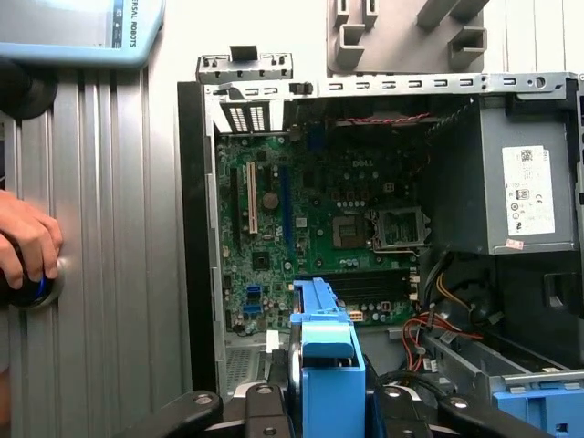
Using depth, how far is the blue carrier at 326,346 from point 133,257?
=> Approximately 40.2 cm
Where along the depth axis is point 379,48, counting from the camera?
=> Approximately 46.6 cm
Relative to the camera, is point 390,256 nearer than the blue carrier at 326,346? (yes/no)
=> No
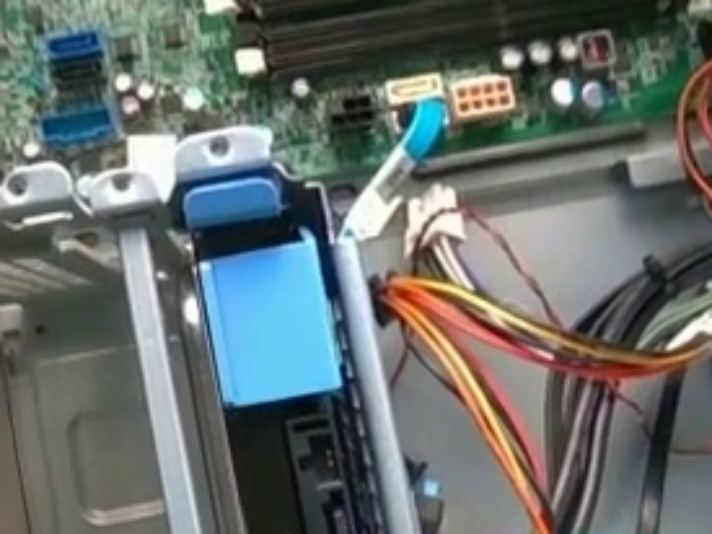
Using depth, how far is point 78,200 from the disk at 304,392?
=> Approximately 5.2 cm
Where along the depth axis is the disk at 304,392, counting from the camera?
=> Approximately 17.9 cm
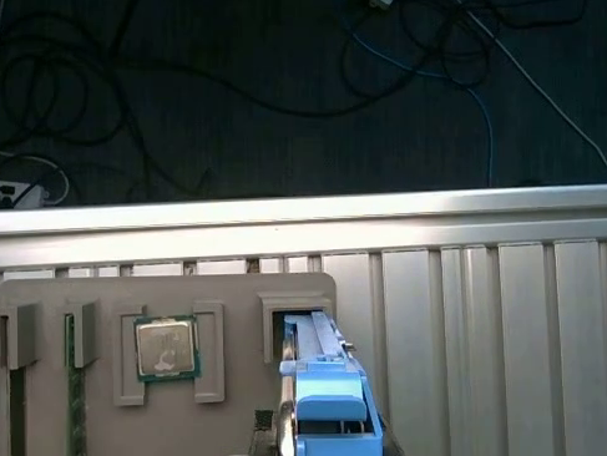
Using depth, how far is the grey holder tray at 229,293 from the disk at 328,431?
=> Approximately 18.7 cm
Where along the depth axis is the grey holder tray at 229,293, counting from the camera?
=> Approximately 30.4 cm
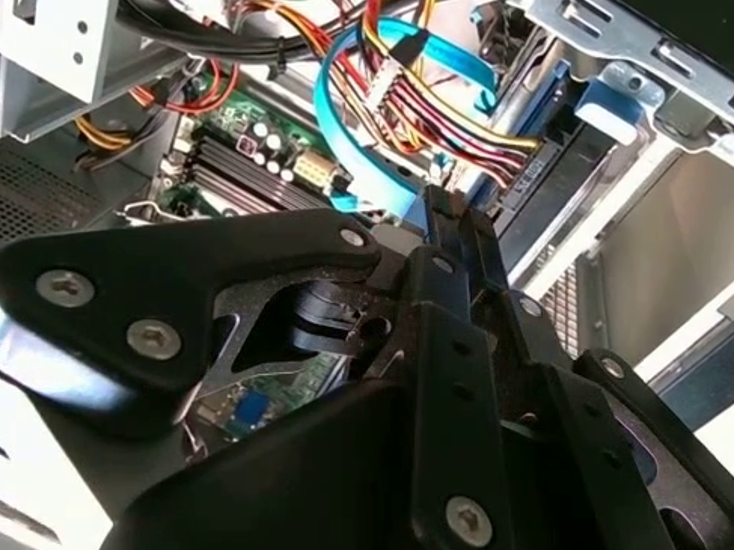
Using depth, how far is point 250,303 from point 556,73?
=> Approximately 11.3 cm
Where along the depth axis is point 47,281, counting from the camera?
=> Approximately 7.6 cm
